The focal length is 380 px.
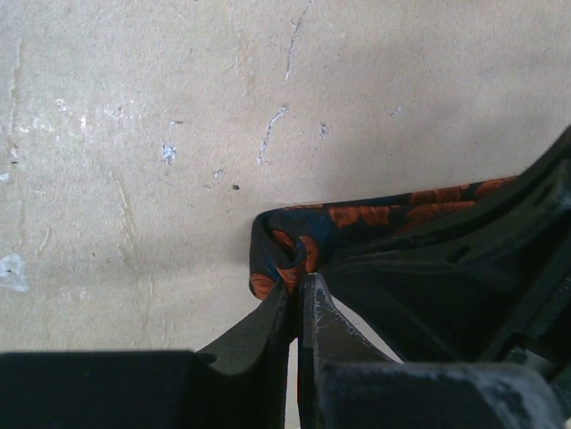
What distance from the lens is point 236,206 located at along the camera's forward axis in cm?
18.4

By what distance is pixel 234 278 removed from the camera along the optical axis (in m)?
0.193

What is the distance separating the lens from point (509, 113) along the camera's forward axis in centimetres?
19.4

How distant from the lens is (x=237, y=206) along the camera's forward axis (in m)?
0.184

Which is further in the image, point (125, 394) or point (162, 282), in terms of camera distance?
point (162, 282)

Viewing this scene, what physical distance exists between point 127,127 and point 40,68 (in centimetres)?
3.6

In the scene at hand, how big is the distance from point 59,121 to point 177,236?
6.6 centimetres

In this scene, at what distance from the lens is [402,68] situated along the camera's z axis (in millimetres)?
179

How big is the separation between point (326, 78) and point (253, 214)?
7.2cm

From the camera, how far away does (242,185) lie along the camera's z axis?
0.182 m

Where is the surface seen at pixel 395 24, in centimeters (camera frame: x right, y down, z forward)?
(5.1, -8.8, 17.4)

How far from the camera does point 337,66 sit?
0.175 metres

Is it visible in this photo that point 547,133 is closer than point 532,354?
No

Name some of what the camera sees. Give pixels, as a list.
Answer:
- dark floral tie [367,214]

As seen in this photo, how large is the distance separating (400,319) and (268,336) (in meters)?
0.087

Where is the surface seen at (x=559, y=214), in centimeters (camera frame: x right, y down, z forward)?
(7.0, 0.0, 9.1)

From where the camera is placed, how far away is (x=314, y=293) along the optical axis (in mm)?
122

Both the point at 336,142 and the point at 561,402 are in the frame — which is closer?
the point at 561,402
